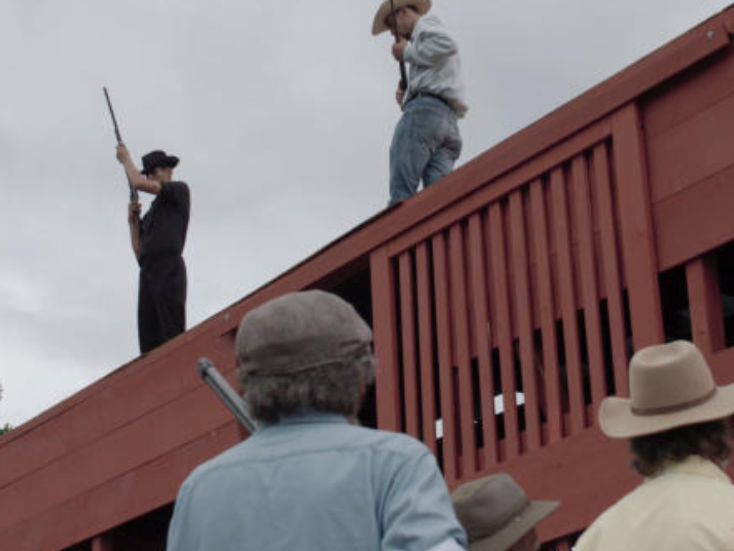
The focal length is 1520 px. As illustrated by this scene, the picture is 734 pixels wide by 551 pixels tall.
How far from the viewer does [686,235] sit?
4869 mm

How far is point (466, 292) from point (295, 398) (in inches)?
134

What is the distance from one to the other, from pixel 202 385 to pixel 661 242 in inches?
119

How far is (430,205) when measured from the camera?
20.0 ft

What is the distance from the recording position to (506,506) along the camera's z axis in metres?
3.52

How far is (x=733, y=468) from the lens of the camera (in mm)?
4500

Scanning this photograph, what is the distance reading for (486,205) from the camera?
580cm

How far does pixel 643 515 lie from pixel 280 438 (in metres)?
0.80

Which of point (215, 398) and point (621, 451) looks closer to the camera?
point (621, 451)

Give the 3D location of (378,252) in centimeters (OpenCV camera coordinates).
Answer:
(5, -10, 640)

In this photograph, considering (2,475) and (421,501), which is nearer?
(421,501)

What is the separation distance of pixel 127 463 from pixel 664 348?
16.2 feet

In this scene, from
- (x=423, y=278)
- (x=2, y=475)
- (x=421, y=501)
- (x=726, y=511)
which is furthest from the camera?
(x=2, y=475)

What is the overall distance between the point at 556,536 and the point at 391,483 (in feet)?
9.52

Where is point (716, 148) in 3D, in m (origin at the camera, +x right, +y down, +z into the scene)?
(1.13, -0.41, 4.84)

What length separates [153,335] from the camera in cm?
889

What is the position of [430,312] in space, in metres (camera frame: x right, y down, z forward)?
(0.25, 0.15, 6.07)

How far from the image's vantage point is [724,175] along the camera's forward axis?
4.78 meters

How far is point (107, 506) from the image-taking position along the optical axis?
773cm

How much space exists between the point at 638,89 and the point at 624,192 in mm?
354

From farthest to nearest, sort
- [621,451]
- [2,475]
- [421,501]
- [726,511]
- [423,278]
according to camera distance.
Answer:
[2,475] > [423,278] > [621,451] > [726,511] > [421,501]

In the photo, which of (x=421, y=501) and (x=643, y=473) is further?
(x=643, y=473)

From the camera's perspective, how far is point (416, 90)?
25.1 ft
